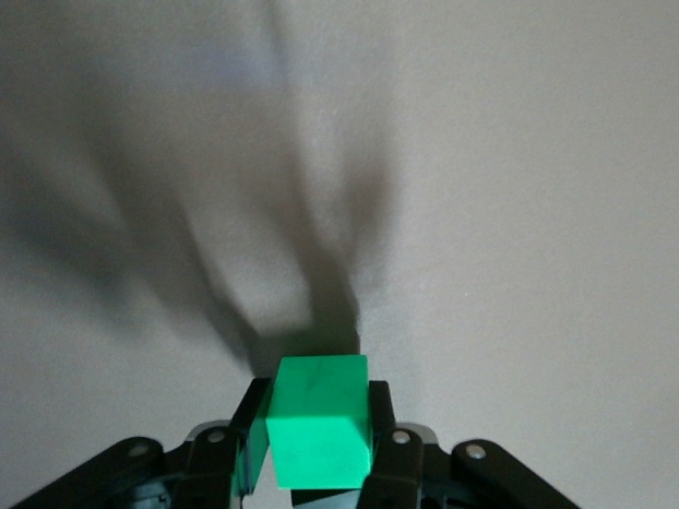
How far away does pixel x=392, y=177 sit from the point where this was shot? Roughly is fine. Roughly 144 mm from the viewpoint.
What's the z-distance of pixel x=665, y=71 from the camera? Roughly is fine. About 140 mm.
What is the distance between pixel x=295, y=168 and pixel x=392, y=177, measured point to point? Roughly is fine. roughly 33 mm
